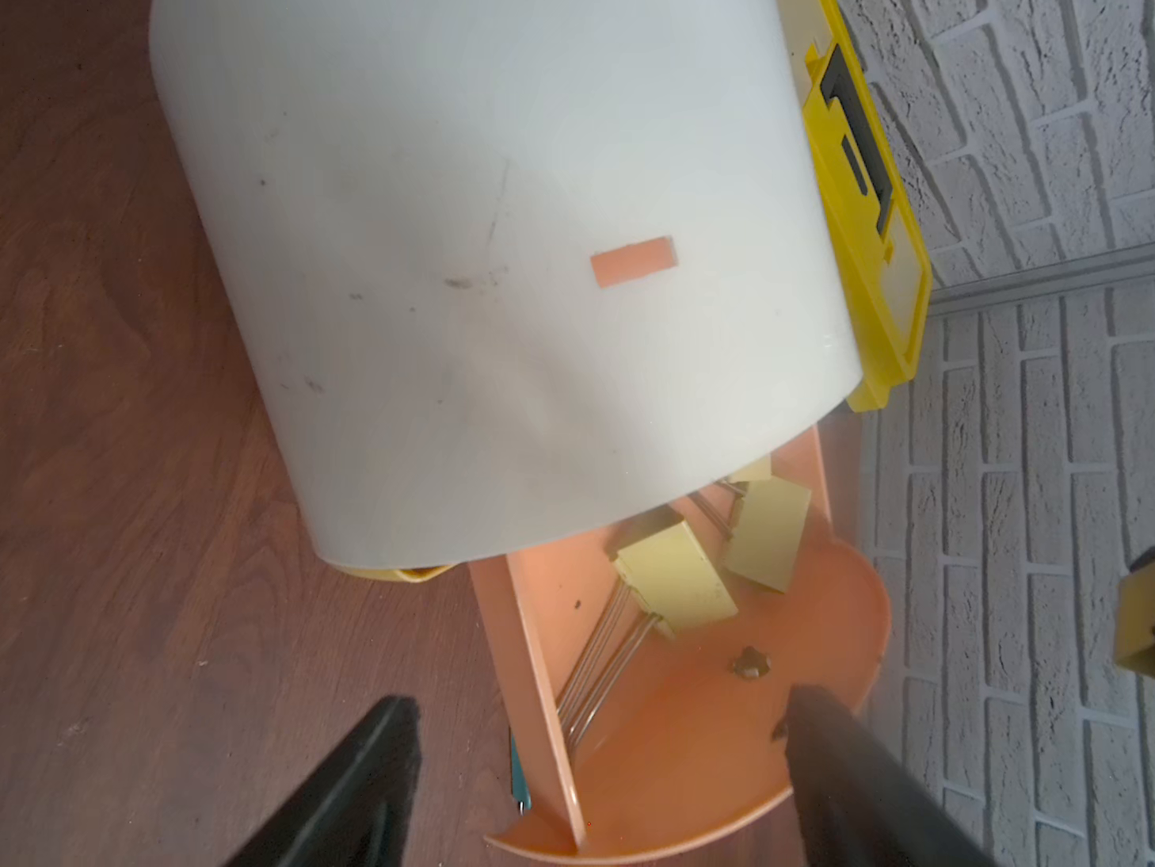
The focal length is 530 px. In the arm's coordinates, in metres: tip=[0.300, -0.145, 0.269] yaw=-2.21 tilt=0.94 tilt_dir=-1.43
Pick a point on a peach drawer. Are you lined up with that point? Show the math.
Peach drawer: pixel (682, 723)
Spot straight below the gripper: (266, 557)
Offset right in the image ≈ 0.094 m
Offset up in the image ≈ -0.046 m
Image right, in the arm's axes = (cos(yaw), sin(yaw)) = (cos(-2.21), sin(-2.21)) = (-0.597, -0.803)
Image up, in the arm's axes = (-sin(yaw), cos(yaw)) = (0.803, -0.597)
Move = offset right × image right + offset up × image up = 0.094 × (-0.597, -0.803) + (-0.046) × (0.803, -0.597) = (-0.093, -0.048) m
New position = tip + move = (0.300, -0.145) + (-0.093, -0.048) = (0.207, -0.193) m
Distance to move = √((-0.093)² + (-0.048)²) = 0.105 m
Lined up (within 0.02 m)? 0.105 ≥ 0.02, so no
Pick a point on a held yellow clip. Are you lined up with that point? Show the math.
Held yellow clip: pixel (1141, 624)
Spot straight below the gripper: (266, 557)
Offset right in the image ≈ 0.238 m
Offset up in the image ≈ -0.017 m
Image right, in the arm's axes = (cos(yaw), sin(yaw)) = (cos(-2.21), sin(-2.21)) = (-0.597, -0.803)
Image up, in the arm's axes = (-sin(yaw), cos(yaw)) = (0.803, -0.597)
Move = offset right × image right + offset up × image up = 0.238 × (-0.597, -0.803) + (-0.017) × (0.803, -0.597) = (-0.156, -0.181) m
New position = tip + move = (0.300, -0.145) + (-0.156, -0.181) = (0.144, -0.326) m
Distance to move = √((-0.156)² + (-0.181)²) = 0.239 m
Lined up (within 0.02 m)? 0.239 ≥ 0.02, so no
